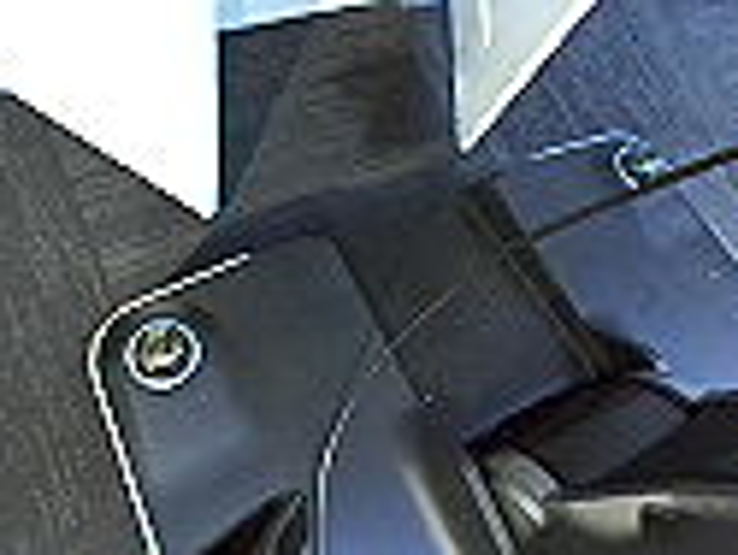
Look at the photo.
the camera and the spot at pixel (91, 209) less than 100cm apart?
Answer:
Yep
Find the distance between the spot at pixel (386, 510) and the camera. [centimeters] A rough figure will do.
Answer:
I'd estimate 41cm.
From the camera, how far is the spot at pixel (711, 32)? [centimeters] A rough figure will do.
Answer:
Depth: 118cm.
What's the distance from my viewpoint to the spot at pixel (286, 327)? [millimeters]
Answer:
Around 457mm.
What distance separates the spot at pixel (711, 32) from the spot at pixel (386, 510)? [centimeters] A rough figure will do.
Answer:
Just about 129cm.
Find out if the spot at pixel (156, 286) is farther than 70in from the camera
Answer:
Nope
